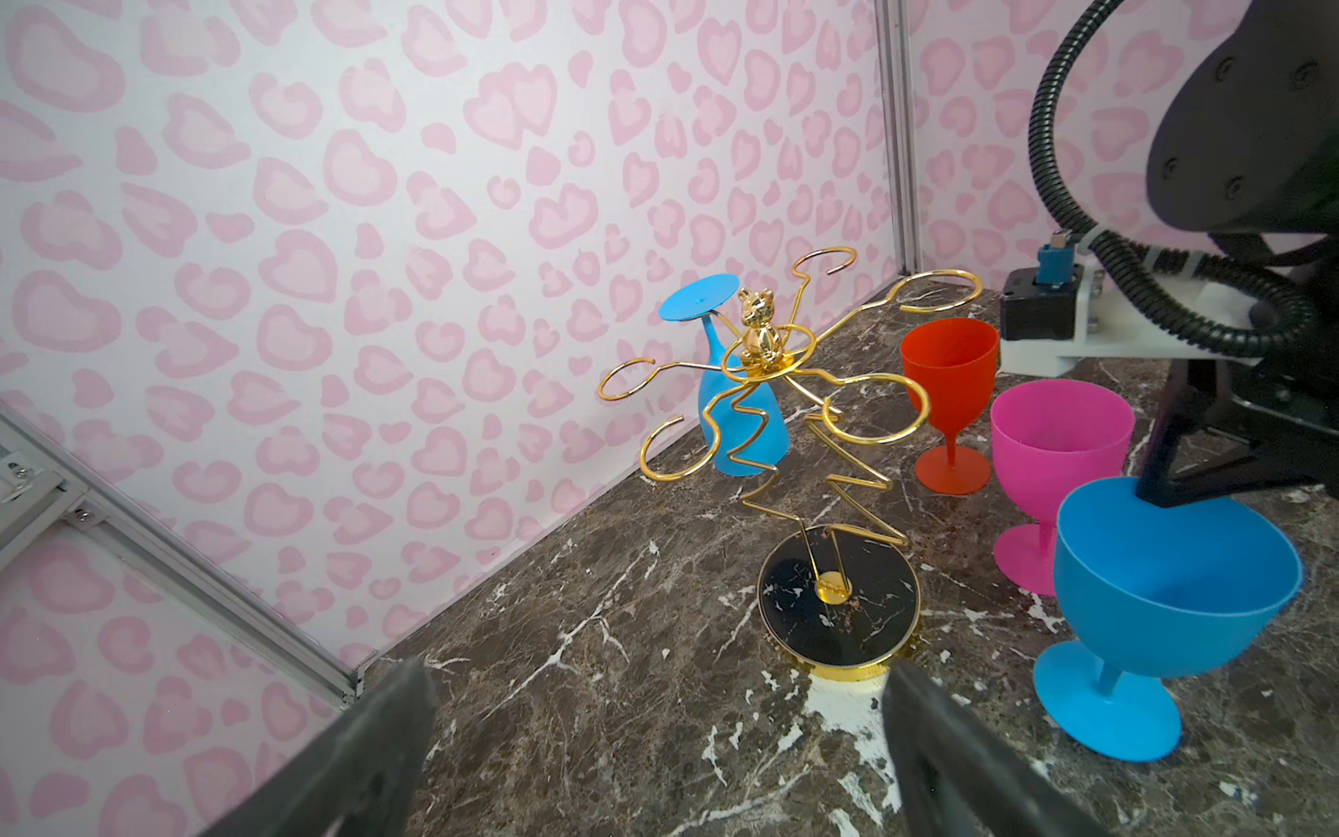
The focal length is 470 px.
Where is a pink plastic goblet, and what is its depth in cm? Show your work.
Location: (1062, 425)
Endpoints: (1016, 583), (1073, 380)
Apparent span = √((1073 - 1016)² + (583 - 380)²) = 211 px
Physical span ≈ 18.5 cm
Distance from the camera = focal length × physical span / apparent span = 470 × 18.5 / 211 = 41.2 cm
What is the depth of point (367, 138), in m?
0.523
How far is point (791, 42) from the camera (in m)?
0.703
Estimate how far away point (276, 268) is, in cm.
52.2
